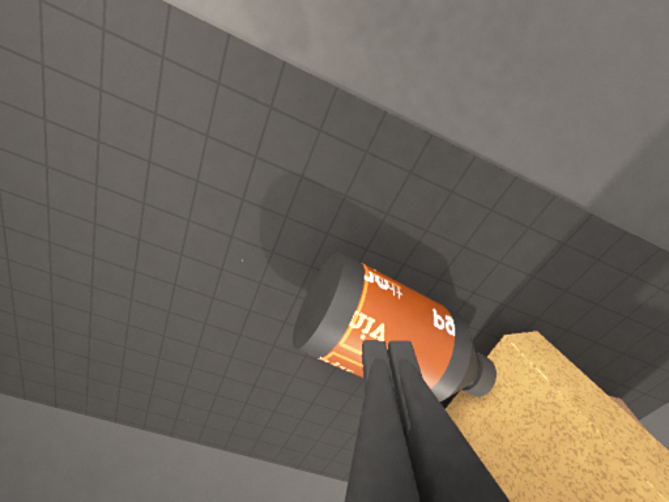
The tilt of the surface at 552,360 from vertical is 0°.
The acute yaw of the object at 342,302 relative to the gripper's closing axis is 30°.
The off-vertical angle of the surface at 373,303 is 34°.
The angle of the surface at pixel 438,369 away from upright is 66°.
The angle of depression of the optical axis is 60°.
